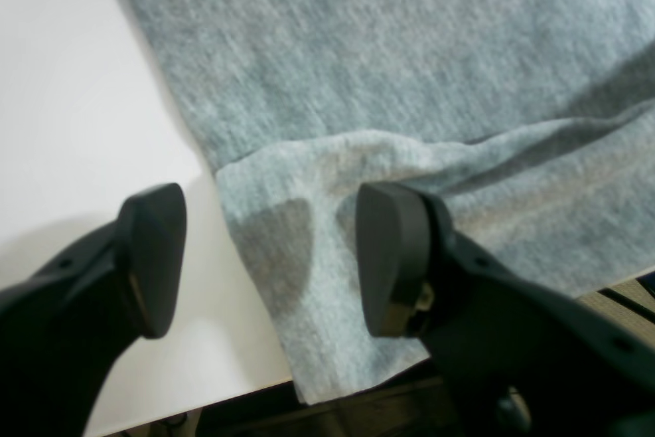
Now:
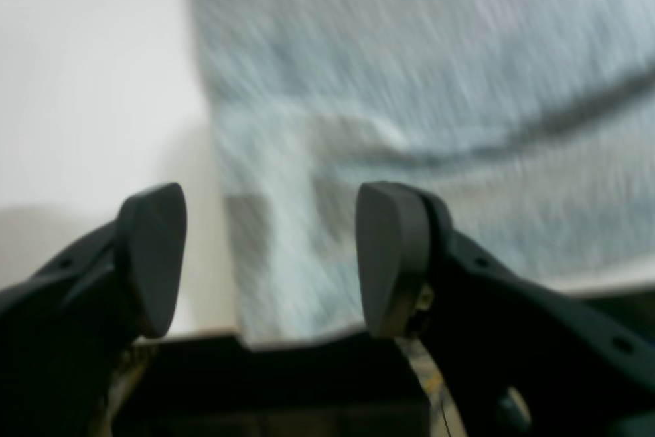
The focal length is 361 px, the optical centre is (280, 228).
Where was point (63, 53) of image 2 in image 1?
[126, 162]
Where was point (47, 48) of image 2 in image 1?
[109, 160]
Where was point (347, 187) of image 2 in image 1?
hidden
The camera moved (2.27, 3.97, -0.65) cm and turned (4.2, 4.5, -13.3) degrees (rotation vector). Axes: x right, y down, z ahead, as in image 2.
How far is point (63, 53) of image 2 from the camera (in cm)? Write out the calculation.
Match in image 1: (126, 162)
Lens distortion: small
With the camera's turn undone = (126, 162) rotated by (-4.2, -4.5, 13.3) degrees = (111, 149)
Parallax in y = 149 - 53 = 96 px
Pixels from centre = 149 - 228 = -79 px
Depth = (focal length * move down - pixels from centre * move ahead) / parallax = (361 * 3.97 - (-79) * (-0.65)) / 96 = (1433.17 - 51.35) / 96 = 1381.82 / 96 = 14.4 cm
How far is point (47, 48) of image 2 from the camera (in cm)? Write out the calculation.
Match in image 1: (109, 160)
Lens distortion: small
With the camera's turn undone = (109, 160) rotated by (-4.2, -4.5, 13.3) degrees = (94, 143)
Parallax in y = 143 - 48 = 95 px
Pixels from centre = 143 - 228 = -85 px
Depth = (focal length * move down - pixels from centre * move ahead) / parallax = (361 * 3.97 - (-85) * (-0.65)) / 95 = (1433.17 - 55.25) / 95 = 1377.92 / 95 = 14.5 cm
